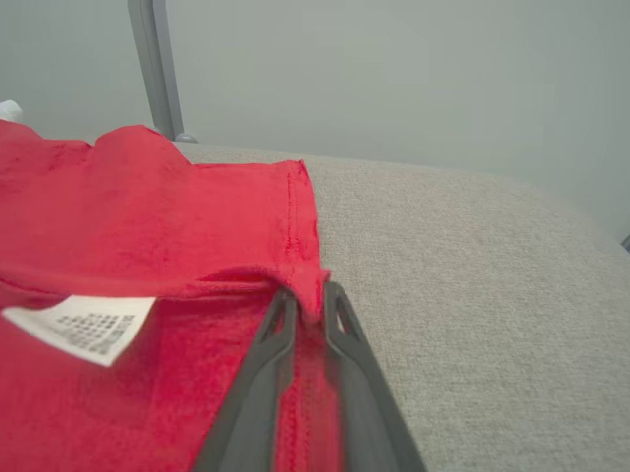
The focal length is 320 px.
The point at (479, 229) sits 0.230 m from the camera.
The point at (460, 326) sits 0.155 m from the camera.
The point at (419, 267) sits 0.185 m from the camera.
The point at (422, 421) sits 0.116 m from the camera.
